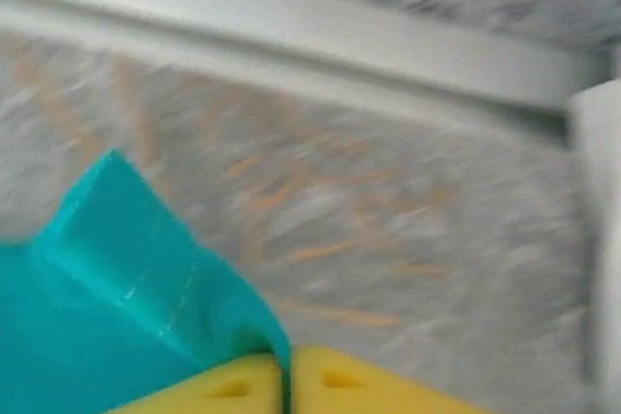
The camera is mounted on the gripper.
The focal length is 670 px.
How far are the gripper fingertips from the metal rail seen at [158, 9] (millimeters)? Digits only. 116
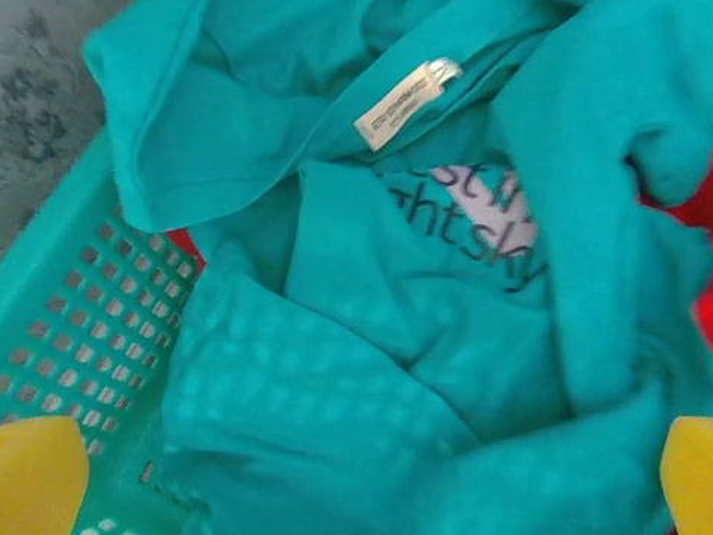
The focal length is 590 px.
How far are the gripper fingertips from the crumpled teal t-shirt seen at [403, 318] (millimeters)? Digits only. 137
